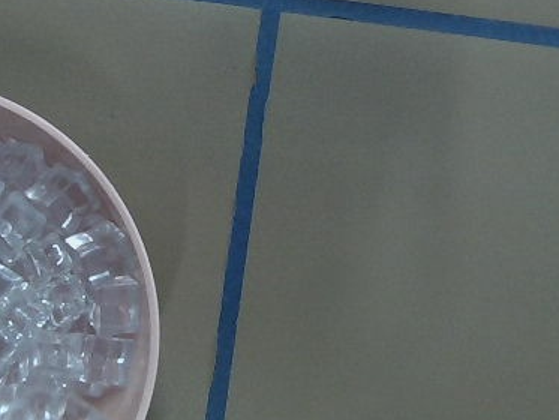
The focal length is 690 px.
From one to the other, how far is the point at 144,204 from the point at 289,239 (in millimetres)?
79

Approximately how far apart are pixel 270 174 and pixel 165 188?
0.184 feet

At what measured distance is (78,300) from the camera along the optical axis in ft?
1.016

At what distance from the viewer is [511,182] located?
0.379 m

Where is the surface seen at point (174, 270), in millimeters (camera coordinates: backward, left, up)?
(-364, 56, -32)

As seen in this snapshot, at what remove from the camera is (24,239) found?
305 mm

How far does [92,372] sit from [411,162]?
195 millimetres

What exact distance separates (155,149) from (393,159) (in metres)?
0.126

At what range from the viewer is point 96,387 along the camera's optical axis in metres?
0.315

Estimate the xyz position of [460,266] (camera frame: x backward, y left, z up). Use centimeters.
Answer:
(-37.6, -9.5, -3.0)

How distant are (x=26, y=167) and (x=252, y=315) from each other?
0.140m

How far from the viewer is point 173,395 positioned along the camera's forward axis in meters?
0.363

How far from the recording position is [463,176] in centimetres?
37.7

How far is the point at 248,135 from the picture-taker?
14.50 inches

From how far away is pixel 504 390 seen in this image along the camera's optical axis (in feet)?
1.237

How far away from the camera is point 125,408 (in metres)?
0.303

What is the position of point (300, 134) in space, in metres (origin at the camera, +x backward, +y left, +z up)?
(-0.371, -0.011, 0.040)

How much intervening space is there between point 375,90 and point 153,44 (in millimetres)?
120
